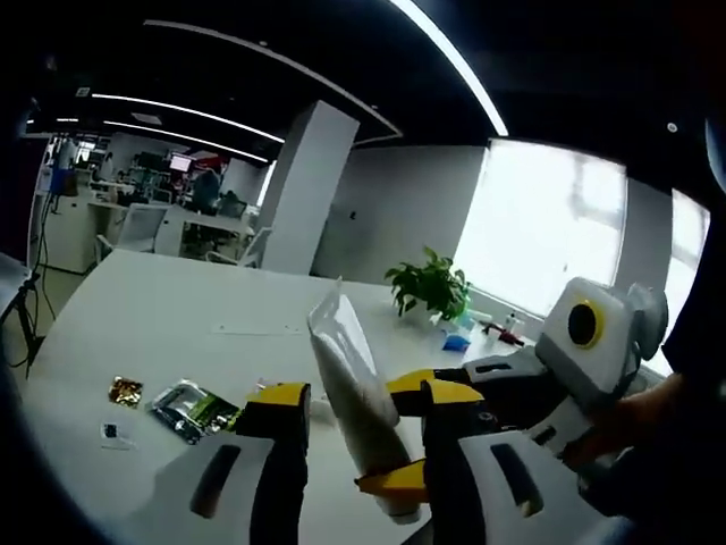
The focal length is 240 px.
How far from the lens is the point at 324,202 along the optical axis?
314.0 centimetres

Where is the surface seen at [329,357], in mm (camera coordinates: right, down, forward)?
(-14, 30, 80)

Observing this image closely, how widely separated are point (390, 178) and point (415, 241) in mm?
1084

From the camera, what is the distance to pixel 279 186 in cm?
279.6

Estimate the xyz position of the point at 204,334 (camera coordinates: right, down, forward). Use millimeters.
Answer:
(-390, 147, 464)

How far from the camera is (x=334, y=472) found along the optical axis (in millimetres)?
260

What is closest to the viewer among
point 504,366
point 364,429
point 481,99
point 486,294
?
point 364,429

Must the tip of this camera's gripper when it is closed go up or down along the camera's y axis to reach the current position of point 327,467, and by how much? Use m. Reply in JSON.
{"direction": "down", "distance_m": 0.239}

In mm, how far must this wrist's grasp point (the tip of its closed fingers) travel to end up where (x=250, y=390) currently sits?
370

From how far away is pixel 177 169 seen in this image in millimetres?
3358

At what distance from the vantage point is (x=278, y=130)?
4.085 metres

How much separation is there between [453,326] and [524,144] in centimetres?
241.4

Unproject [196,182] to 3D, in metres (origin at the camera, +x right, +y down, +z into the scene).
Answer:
(-3.116, -1.649, 3.328)

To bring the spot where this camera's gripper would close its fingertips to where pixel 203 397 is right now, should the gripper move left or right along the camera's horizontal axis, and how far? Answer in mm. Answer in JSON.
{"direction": "left", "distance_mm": 273}

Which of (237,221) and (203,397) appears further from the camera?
(237,221)

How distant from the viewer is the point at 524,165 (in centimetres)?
204.2

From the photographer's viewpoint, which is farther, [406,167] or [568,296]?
[406,167]

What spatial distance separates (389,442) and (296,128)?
357.9 cm

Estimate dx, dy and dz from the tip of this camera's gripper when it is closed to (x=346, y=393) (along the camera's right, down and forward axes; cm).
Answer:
(-0.6, -0.5, -4.1)

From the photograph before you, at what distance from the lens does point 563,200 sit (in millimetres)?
1745

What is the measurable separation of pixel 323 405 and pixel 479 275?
7.809 ft

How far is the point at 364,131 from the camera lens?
3631 mm

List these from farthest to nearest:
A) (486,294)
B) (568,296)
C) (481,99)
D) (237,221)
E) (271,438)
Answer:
(237,221) > (486,294) > (481,99) > (568,296) > (271,438)

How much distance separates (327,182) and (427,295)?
2.545 meters

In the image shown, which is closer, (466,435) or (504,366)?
(466,435)

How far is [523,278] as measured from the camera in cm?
204.0

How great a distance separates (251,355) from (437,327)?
2.901 ft
